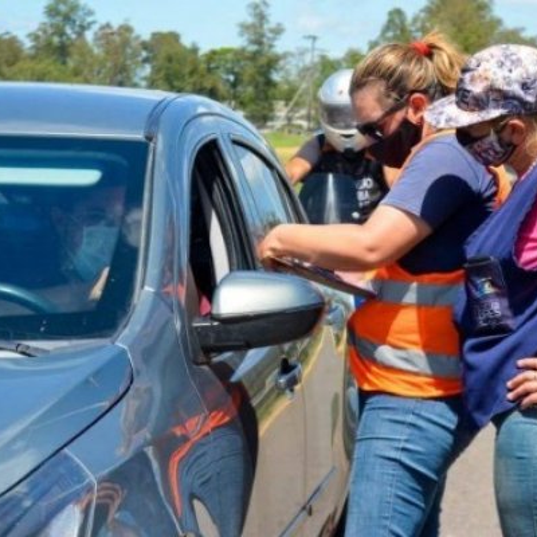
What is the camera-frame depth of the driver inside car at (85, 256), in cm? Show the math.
Edges: (89, 189), (83, 309)
Real size parallel to the image plane ≈ 28.6 cm
Size in the image = √((89 − 83)² + (309 − 189)²) = 120 px
Focal length ≈ 1440 px
Depth = focal length × real size ÷ size in the image = 1440 × 28.6 ÷ 120 = 343.2 cm
